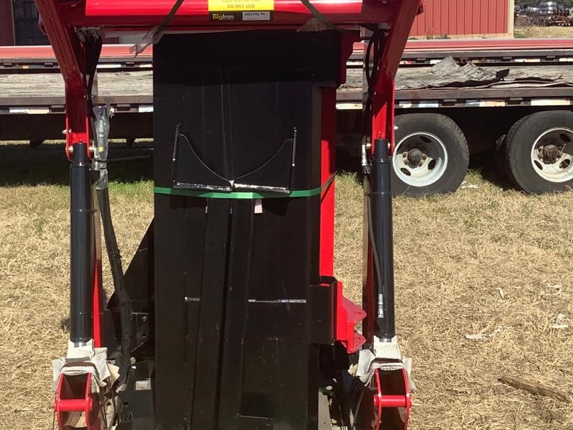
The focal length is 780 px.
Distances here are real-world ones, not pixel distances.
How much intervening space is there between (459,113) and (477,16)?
16490 mm

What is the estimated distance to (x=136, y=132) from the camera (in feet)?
25.1

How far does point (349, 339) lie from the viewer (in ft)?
10.7

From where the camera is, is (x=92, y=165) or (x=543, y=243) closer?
(x=92, y=165)

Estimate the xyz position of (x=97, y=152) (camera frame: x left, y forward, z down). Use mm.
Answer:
(710, 2889, -233)

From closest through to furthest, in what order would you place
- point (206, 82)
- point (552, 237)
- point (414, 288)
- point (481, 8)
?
point (206, 82) < point (414, 288) < point (552, 237) < point (481, 8)

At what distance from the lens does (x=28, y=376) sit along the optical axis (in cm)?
399

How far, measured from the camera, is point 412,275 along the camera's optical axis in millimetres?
5424

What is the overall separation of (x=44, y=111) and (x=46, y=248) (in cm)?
177

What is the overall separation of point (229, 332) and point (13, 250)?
3.54 meters

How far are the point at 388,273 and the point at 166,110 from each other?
3.40 feet

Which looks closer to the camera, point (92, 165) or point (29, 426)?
point (92, 165)

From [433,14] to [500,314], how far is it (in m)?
19.0

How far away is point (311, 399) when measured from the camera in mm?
3036

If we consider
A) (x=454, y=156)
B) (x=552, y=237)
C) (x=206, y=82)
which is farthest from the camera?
(x=454, y=156)

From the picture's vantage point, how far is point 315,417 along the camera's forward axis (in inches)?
121

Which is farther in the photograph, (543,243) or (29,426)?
(543,243)

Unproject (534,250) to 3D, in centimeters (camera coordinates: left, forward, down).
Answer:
(-182, 592, 25)

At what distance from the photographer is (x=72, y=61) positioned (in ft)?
8.72

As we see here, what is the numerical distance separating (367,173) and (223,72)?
0.73 meters

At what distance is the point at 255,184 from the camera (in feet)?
9.03

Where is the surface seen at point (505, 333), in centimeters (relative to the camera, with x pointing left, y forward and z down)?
(-122, 453, 65)

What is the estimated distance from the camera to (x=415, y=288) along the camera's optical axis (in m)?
5.20
